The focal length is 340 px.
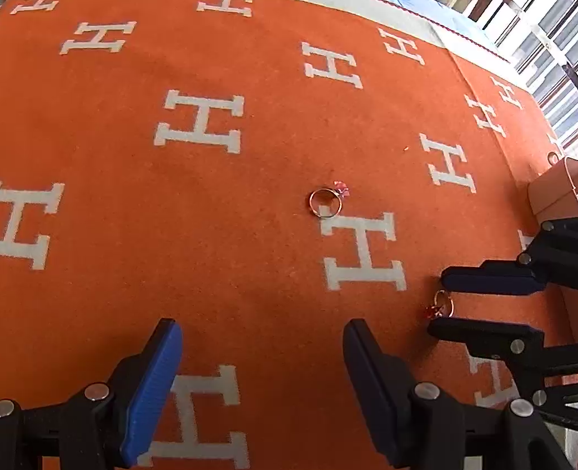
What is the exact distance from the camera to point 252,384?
0.13 metres

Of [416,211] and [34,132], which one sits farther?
[416,211]

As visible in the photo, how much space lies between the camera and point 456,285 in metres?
0.17

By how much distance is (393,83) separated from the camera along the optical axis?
9.92 inches

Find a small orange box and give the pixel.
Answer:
(567, 194)

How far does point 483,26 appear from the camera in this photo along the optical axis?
2.442ft

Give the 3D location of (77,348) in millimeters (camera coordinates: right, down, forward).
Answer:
(-84, 46, 113)

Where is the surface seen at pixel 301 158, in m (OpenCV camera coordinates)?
(0.007, -0.043, 0.186)

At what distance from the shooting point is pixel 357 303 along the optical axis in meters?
0.16

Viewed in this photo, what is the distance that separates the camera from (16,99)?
0.15 meters

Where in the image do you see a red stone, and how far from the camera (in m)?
(440, 306), 0.171 m

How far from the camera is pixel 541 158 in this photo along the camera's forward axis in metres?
0.30

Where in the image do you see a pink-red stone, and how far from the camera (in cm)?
[326, 202], 17.8 cm

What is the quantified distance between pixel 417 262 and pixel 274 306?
0.09 meters

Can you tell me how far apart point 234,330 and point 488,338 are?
4.65 inches

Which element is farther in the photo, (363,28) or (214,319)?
(363,28)

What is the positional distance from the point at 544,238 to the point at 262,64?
209 millimetres

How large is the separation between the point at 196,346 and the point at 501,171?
27.5cm

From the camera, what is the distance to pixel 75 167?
143 mm

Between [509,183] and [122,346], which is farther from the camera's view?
[509,183]
